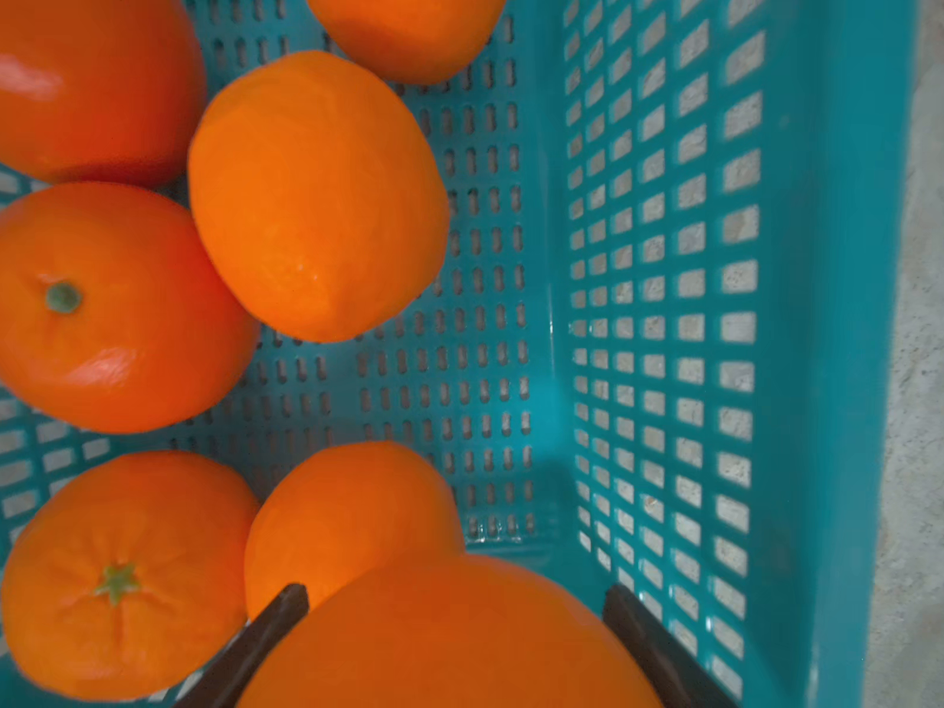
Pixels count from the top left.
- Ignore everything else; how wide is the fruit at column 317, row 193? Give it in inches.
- 2.8 inches.
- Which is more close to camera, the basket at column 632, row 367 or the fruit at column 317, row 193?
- The fruit.
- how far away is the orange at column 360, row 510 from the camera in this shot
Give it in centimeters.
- 13.1 centimeters.
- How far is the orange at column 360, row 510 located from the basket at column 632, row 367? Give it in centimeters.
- 10.2 centimeters.
